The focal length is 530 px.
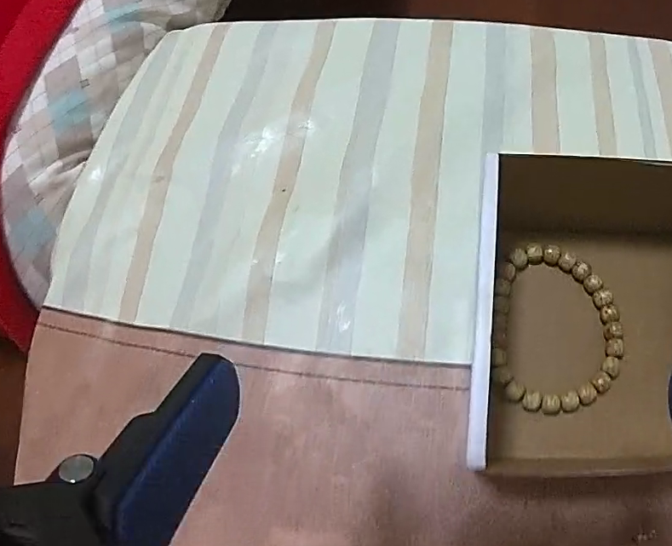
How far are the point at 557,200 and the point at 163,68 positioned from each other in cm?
28.8

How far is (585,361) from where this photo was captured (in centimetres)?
22.4

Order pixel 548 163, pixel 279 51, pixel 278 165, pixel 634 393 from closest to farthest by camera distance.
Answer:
pixel 548 163 → pixel 634 393 → pixel 278 165 → pixel 279 51

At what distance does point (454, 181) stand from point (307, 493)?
0.177 m

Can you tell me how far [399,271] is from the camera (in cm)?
26.2

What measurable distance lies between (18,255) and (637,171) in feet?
1.257

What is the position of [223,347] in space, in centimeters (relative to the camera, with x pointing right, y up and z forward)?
(-6.0, -4.0, 26.9)

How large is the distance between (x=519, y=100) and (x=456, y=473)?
20.9 cm

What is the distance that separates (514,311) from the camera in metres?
0.241

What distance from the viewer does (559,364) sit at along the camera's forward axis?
227mm

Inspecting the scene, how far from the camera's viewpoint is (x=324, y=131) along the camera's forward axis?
0.981ft

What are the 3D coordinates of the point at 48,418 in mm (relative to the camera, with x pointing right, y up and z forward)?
(-179, -92, 277)

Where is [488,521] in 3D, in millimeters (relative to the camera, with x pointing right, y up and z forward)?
(63, -116, 213)

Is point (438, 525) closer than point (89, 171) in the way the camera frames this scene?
Yes

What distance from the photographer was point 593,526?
0.200 meters

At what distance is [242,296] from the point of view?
0.276 meters

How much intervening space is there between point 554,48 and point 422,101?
9.6 cm

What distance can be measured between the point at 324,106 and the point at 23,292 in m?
0.267

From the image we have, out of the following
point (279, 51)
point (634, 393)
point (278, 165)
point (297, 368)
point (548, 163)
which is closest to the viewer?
point (548, 163)

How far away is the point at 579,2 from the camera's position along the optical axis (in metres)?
0.842

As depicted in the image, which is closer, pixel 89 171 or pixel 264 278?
pixel 264 278

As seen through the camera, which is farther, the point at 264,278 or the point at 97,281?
the point at 97,281

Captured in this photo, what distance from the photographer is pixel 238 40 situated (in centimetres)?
34.3
